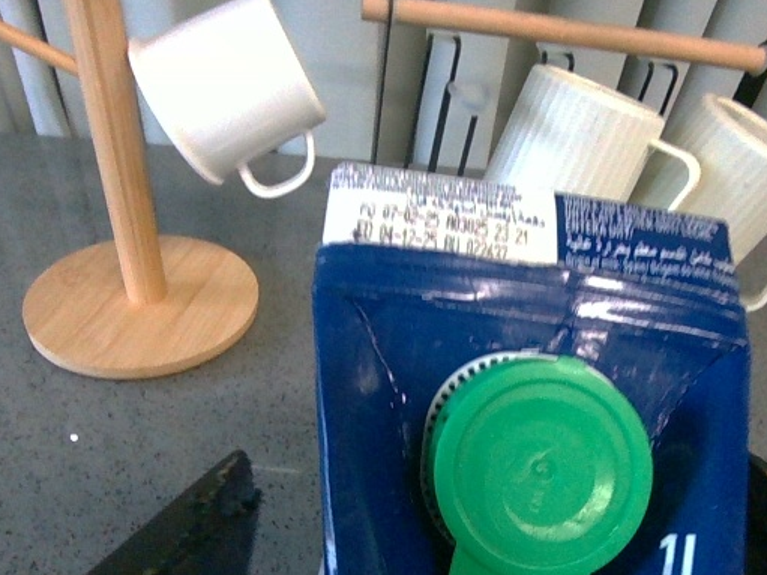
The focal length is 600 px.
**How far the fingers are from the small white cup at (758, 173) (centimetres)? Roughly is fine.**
Distance is 28 centimeters.

